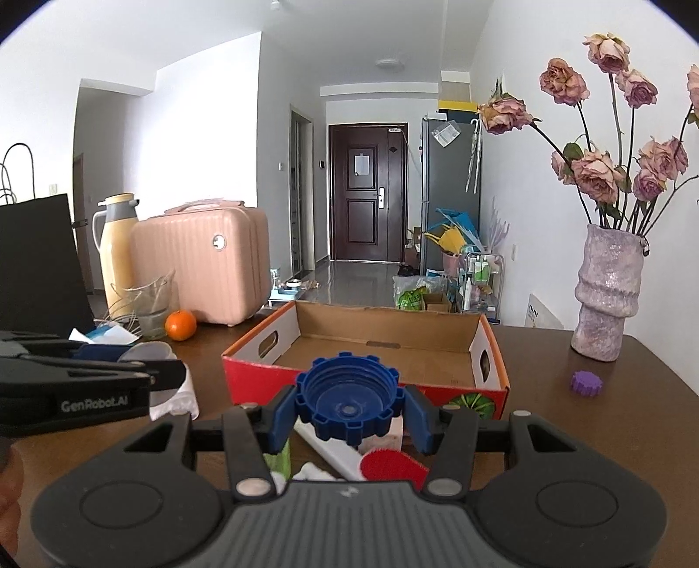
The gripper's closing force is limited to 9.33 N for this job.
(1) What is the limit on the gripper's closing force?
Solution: The closing force is limited to 9.33 N.
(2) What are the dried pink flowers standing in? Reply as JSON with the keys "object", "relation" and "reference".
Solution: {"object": "dried pink flowers", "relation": "in", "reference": "vase"}
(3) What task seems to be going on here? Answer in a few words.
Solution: Picking up and moving tabletop objects
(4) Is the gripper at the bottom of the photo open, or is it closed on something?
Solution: The gripper is closed on a round blue object with a notched rim.
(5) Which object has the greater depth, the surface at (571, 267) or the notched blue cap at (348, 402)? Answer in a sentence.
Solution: When the surface at (571, 267) and the notched blue cap at (348, 402) are compared by camera distance, the farther is the surface at (571, 267).
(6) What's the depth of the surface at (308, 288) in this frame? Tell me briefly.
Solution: The camera depth at the surface at (308, 288) is 3.42 m.
